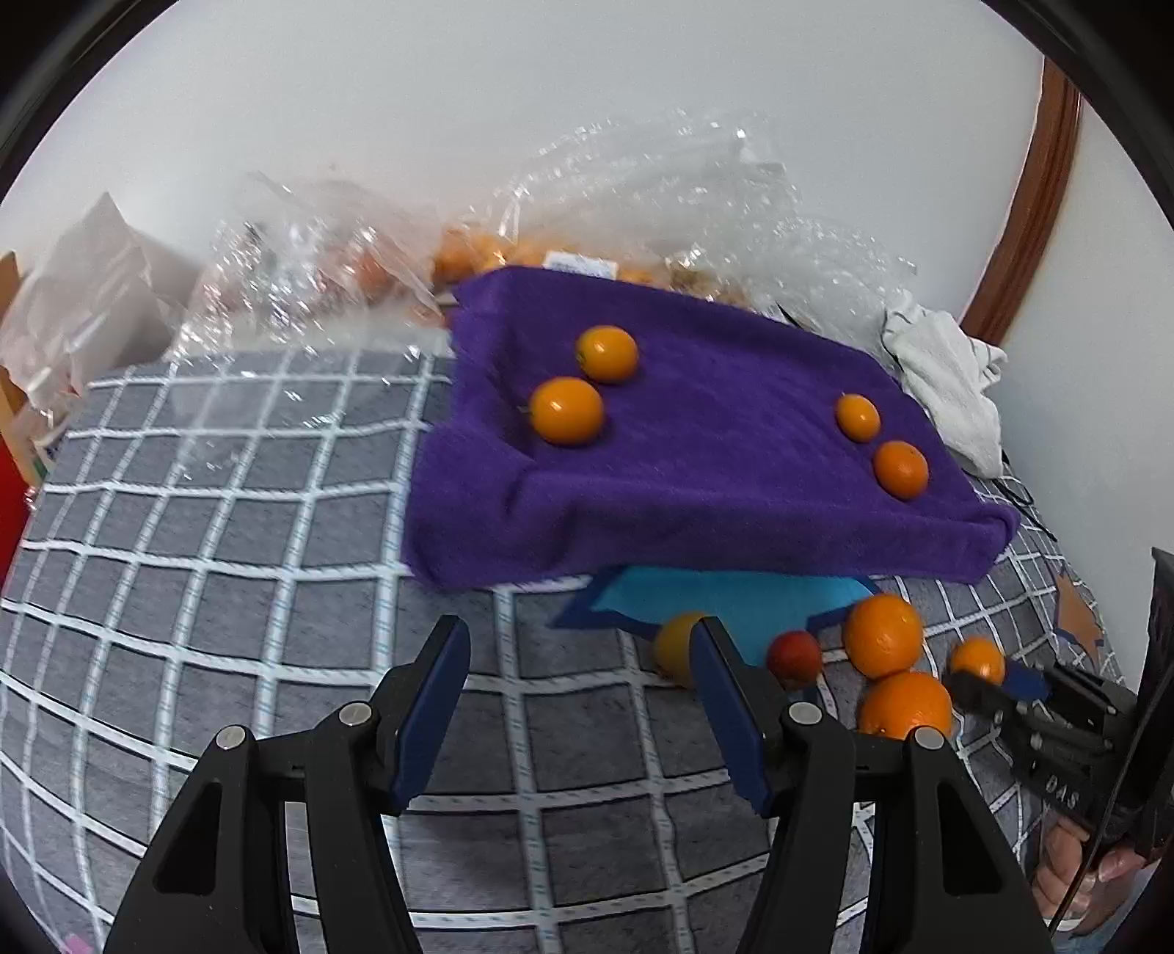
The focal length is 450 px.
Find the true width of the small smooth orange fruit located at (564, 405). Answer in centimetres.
3.3 cm
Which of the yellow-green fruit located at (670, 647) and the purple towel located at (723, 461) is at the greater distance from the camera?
The purple towel
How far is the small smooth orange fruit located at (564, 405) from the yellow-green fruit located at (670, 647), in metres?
0.111 m
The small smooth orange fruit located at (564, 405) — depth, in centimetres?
19.4 cm
